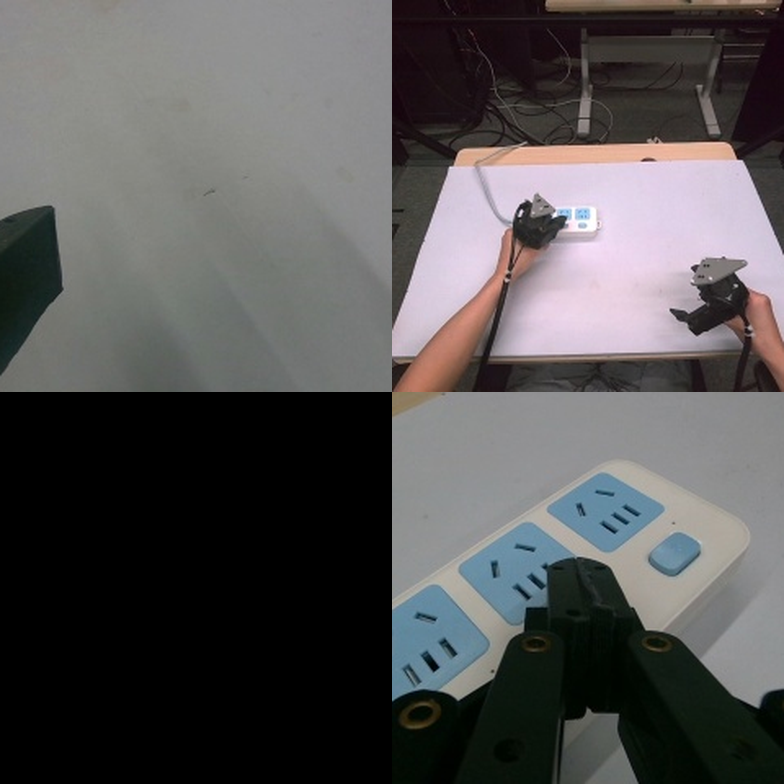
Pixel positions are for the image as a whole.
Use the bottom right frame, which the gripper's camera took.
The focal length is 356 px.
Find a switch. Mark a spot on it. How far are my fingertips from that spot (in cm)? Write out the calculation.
Where the fingertips would meet: pixel (582, 612), depth ≈ 11.4 cm
Switch: pixel (675, 552), depth ≈ 12.2 cm
Ahead = object depth - fingertip depth = 12.2 - 11.4 = 0.8 cm
Right of the fingertips ≈ 3.3 cm
Down from the fingertips ≈ -2.0 cm
Straight-line distance = sqrt(ahead^2 + right^2 + down^2) = sqrt(0.8^2 + 3.3^2 + (-2.0)^2) = 3.9 cm
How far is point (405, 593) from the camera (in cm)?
12.1
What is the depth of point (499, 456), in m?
0.21
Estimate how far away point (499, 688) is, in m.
0.06
